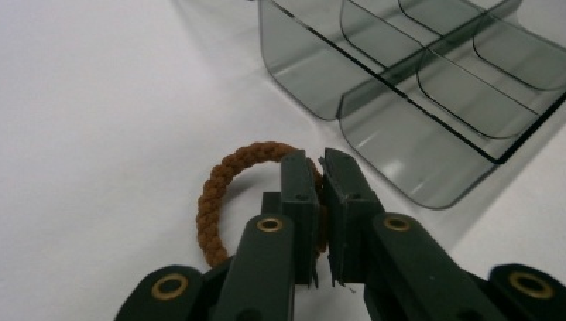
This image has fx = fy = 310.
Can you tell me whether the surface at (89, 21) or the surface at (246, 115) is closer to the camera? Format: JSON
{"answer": "surface at (246, 115)"}
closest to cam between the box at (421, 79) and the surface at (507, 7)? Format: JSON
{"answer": "box at (421, 79)"}
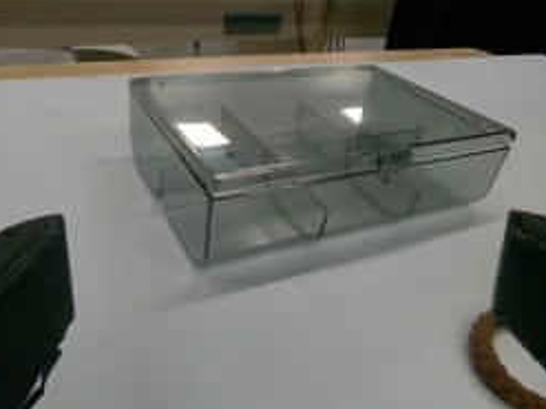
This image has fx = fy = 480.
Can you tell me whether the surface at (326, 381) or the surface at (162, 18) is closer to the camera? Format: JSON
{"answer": "surface at (326, 381)"}
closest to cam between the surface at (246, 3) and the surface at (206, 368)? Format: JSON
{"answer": "surface at (206, 368)"}
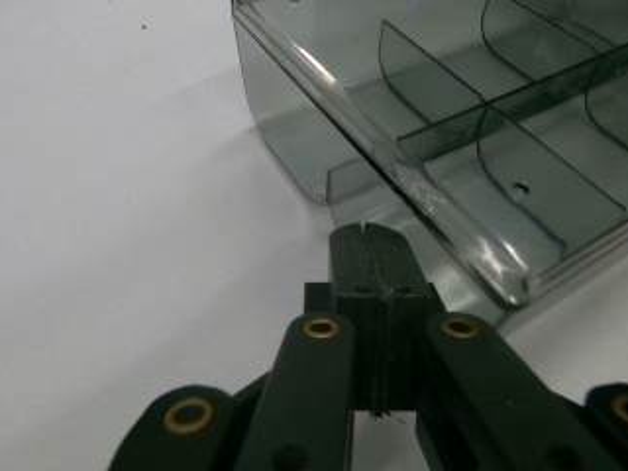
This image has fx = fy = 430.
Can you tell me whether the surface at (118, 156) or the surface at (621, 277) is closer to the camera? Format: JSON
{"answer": "surface at (621, 277)"}
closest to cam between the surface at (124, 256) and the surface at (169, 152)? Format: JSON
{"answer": "surface at (124, 256)"}
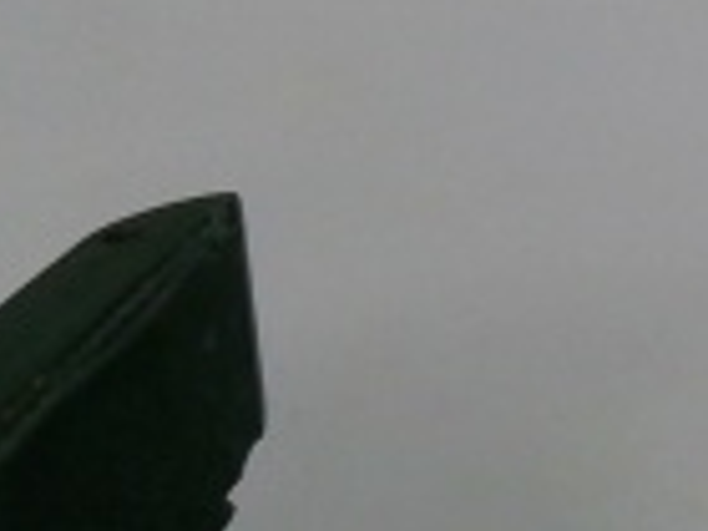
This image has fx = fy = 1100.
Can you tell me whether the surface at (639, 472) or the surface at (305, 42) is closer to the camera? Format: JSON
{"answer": "surface at (639, 472)"}
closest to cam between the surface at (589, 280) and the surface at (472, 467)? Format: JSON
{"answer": "surface at (472, 467)"}
